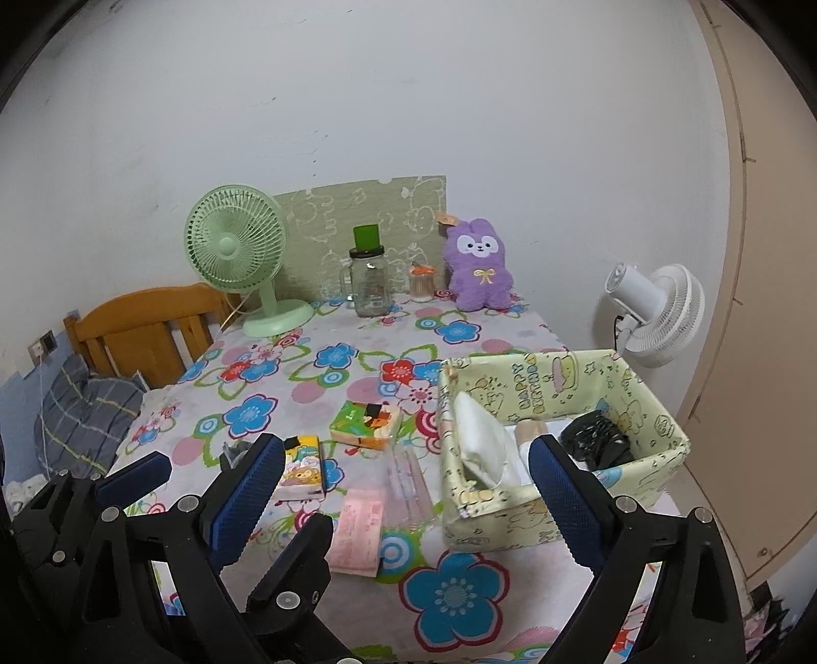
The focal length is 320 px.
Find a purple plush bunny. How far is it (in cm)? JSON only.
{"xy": [480, 266], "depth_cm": 63.1}
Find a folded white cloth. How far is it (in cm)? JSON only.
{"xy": [480, 442], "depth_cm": 22.6}
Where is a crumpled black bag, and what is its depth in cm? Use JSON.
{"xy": [598, 445], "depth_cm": 25.3}
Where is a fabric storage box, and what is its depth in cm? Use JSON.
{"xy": [659, 478], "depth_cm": 17.0}
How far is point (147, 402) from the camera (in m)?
0.627
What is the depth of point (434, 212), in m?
0.694
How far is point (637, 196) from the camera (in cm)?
64.2
